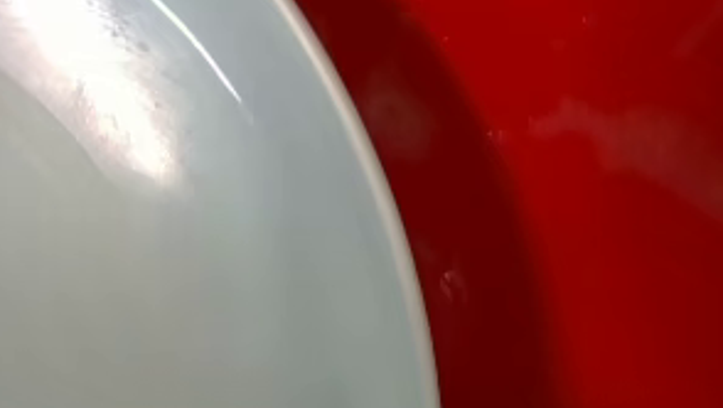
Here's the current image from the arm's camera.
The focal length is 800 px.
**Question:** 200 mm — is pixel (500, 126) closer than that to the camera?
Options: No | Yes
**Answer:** Yes

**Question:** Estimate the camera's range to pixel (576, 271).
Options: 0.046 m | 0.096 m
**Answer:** 0.096 m

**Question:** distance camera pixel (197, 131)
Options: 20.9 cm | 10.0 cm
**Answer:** 10.0 cm

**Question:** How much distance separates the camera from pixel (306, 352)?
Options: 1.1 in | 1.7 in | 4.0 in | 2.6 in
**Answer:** 4.0 in

